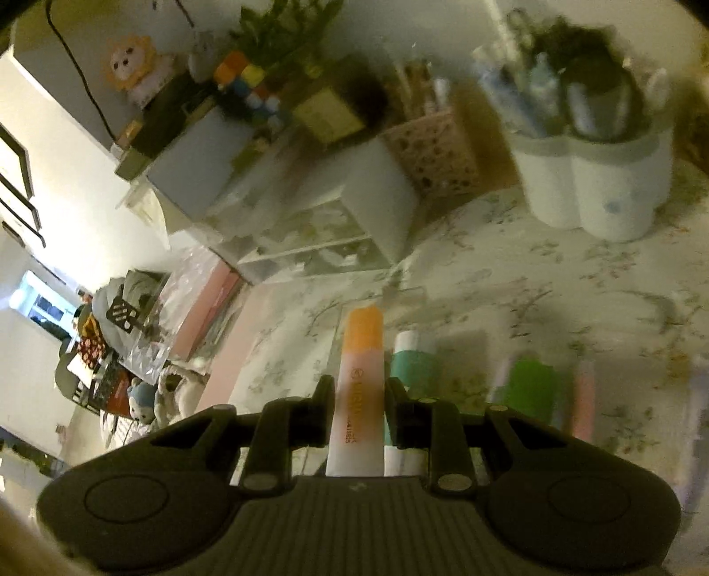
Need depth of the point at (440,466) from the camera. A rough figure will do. 6 cm
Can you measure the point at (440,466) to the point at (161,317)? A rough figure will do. 68 cm
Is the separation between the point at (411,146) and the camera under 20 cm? no
